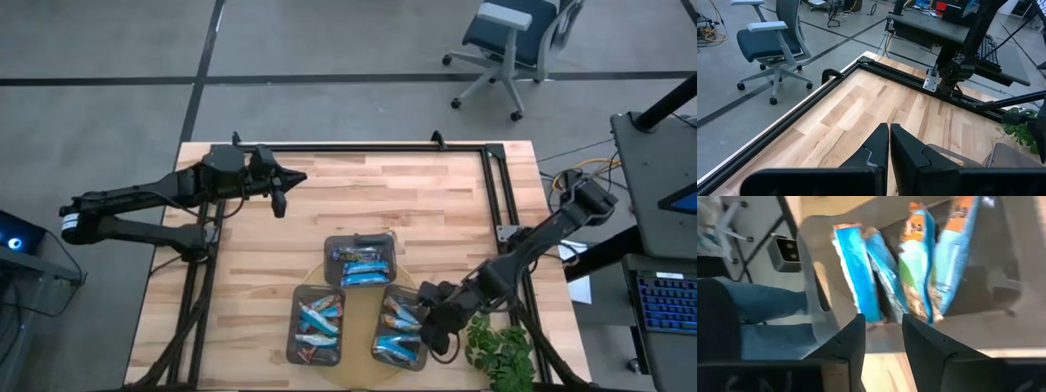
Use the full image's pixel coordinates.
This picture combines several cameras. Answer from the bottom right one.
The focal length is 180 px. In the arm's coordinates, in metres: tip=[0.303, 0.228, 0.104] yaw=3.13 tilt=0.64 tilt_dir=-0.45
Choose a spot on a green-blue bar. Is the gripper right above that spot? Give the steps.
Green-blue bar: at (916, 267)
Where the gripper would land: (922, 307)
Error right in the image ≈ -0.007 m
Error up in the image ≈ 0.037 m
Image right, in the arm's axes = (cos(yaw), sin(yaw)) = (cos(3.13), sin(3.13)) = (-1.000, 0.012)
Image up, in the arm's axes = (-sin(yaw), cos(yaw)) = (-0.012, -1.000)
Move = error right · image right + error up · image up = -0.007 · (-1.000, 0.012) + 0.037 · (-0.012, -1.000) = (0.007, -0.037) m
New position = tip + move = (0.303, 0.228) + (0.007, -0.037) = (0.310, 0.191) m
Distance to move = √(0.007² + (-0.037)²) = 0.038 m
Lined up (within 0.02 m)? 0.038 ≥ 0.02, so no
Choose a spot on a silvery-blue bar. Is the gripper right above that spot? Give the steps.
Silvery-blue bar: at (886, 285)
Where the gripper would land: (922, 307)
Error right in the image ≈ -0.037 m
Error up in the image ≈ 0.019 m
Image right, in the arm's axes = (cos(yaw), sin(yaw)) = (cos(3.13), sin(3.13)) = (-1.000, 0.012)
Image up, in the arm's axes = (-sin(yaw), cos(yaw)) = (-0.012, -1.000)
Move = error right · image right + error up · image up = -0.037 · (-1.000, 0.012) + 0.019 · (-0.012, -1.000) = (0.037, -0.019) m
New position = tip + move = (0.303, 0.228) + (0.037, -0.019) = (0.340, 0.209) m
Distance to move = √(0.037² + (-0.019)²) = 0.042 m
Lined up (within 0.02 m)? 0.042 ≥ 0.02, so no
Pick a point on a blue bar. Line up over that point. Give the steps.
Blue bar: at (858, 277)
Where the gripper would land: (922, 307)
Error right in the image ≈ -0.070 m
Error up in the image ≈ 0.026 m
Image right, in the arm's axes = (cos(yaw), sin(yaw)) = (cos(3.13), sin(3.13)) = (-1.000, 0.012)
Image up, in the arm's axes = (-sin(yaw), cos(yaw)) = (-0.012, -1.000)
Move = error right · image right + error up · image up = -0.070 · (-1.000, 0.012) + 0.026 · (-0.012, -1.000) = (0.070, -0.027) m
New position = tip + move = (0.303, 0.228) + (0.070, -0.027) = (0.373, 0.201) m
Distance to move = √(0.070² + (-0.027)²) = 0.075 m
Lined up already (within 0.02 m)? 0.075 ≥ 0.02, so no
